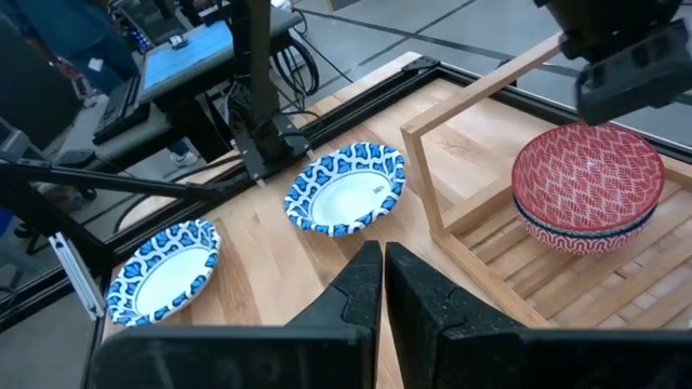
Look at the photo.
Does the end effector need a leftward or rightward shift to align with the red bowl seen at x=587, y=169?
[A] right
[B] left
[A] right
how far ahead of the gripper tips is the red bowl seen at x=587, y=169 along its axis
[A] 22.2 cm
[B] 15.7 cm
[A] 22.2 cm
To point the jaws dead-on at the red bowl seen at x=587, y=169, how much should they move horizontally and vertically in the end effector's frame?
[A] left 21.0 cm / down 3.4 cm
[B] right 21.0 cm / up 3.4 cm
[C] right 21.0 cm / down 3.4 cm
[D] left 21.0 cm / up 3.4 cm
[C] right 21.0 cm / down 3.4 cm
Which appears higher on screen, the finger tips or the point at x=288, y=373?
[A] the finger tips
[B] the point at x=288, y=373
[A] the finger tips
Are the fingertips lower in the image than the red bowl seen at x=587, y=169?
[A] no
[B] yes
[B] yes
